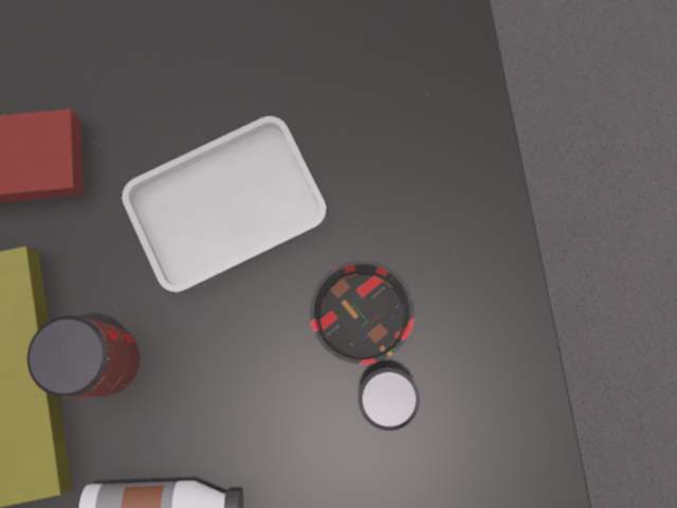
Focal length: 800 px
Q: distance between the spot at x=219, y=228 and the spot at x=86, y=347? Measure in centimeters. 19.4 cm
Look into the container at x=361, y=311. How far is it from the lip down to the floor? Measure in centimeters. 4.3 cm
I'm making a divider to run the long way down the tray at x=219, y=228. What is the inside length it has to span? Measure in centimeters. 17.5 cm
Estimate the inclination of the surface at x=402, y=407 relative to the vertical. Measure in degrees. 90°
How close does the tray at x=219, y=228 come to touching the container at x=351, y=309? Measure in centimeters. 5.2 cm
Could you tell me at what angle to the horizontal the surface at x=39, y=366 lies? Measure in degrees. 0°
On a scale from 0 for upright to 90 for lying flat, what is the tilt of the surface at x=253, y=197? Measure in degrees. 90°
